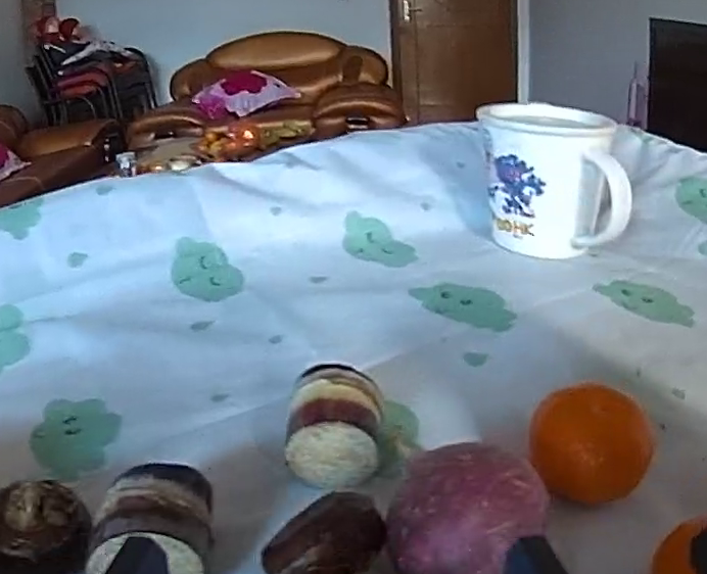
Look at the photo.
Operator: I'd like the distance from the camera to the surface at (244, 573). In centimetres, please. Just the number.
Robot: 19
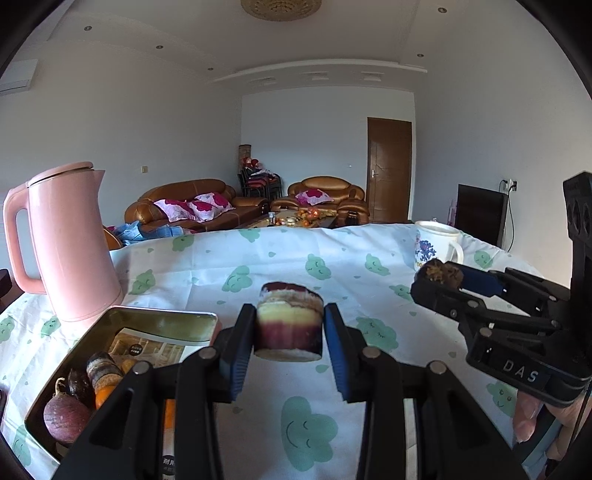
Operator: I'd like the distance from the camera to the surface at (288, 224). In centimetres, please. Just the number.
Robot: 202
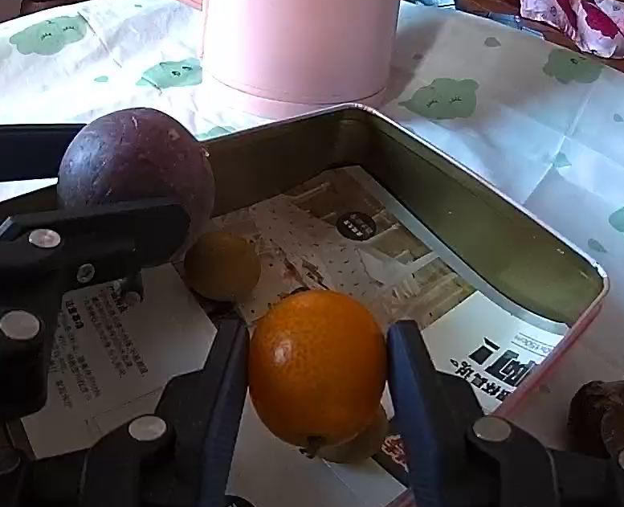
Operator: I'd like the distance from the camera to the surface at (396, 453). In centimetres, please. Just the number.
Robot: 15
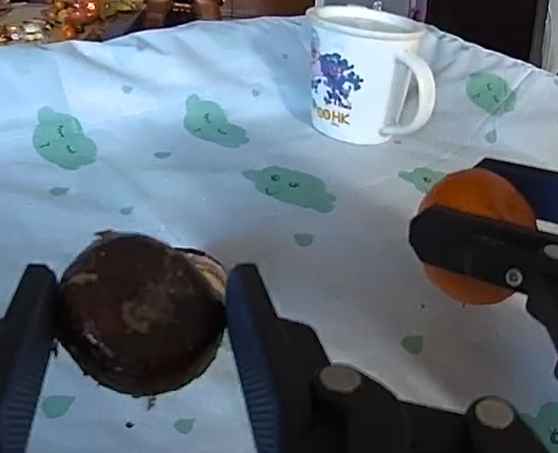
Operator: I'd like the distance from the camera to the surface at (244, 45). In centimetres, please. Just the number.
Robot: 47
